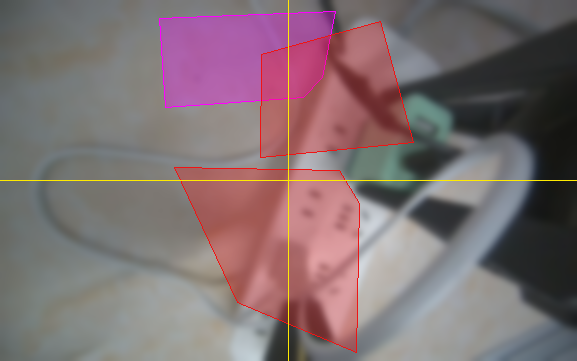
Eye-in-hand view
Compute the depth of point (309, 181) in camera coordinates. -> 0.138m
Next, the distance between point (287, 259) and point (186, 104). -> 0.116m
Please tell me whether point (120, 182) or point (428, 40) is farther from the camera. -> point (428, 40)
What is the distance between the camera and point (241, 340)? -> 0.147m
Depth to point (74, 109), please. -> 0.124m
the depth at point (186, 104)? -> 0.134m
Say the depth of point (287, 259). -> 0.127m
